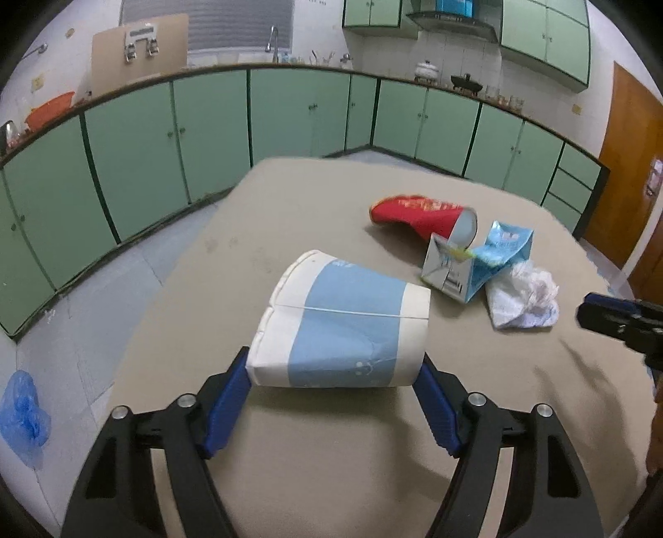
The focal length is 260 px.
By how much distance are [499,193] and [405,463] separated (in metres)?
0.46

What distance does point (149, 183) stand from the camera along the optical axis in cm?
90.4

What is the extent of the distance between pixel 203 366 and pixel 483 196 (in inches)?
17.09

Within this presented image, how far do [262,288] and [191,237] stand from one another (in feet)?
3.53

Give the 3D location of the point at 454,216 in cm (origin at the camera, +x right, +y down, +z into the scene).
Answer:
(9.8, -5.2, 18.1)

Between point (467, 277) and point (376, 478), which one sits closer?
point (376, 478)

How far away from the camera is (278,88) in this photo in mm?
1134

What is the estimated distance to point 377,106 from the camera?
1878 mm

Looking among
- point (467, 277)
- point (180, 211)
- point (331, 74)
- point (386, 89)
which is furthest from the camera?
point (386, 89)

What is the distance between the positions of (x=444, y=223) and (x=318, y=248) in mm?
105

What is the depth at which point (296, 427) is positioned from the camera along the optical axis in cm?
11.0

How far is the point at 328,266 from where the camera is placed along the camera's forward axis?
13.4 cm

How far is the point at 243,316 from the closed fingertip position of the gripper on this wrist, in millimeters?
63

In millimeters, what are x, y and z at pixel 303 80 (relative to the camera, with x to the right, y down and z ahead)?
(-171, -1260, 1213)

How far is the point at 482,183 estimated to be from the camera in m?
1.70

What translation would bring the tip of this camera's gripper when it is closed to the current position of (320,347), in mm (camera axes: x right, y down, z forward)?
(-4, -8, -29)

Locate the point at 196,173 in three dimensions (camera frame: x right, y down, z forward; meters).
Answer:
(-0.695, -0.561, 1.092)

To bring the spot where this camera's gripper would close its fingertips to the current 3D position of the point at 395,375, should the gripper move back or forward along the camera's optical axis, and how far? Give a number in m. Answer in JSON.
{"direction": "back", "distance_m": 0.033}

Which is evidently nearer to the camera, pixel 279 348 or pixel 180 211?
pixel 279 348

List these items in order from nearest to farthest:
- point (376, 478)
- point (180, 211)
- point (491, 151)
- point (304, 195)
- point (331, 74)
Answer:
point (376, 478)
point (304, 195)
point (180, 211)
point (331, 74)
point (491, 151)

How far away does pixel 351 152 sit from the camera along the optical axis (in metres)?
2.02

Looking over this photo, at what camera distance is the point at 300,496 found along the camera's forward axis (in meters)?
0.09

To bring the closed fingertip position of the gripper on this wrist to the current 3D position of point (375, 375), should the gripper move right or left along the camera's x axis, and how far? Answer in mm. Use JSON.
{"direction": "right", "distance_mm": 18}

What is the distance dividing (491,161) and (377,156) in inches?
39.52

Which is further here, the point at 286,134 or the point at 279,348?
the point at 286,134

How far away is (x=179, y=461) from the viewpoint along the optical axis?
4.5 centimetres

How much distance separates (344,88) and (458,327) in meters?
2.01
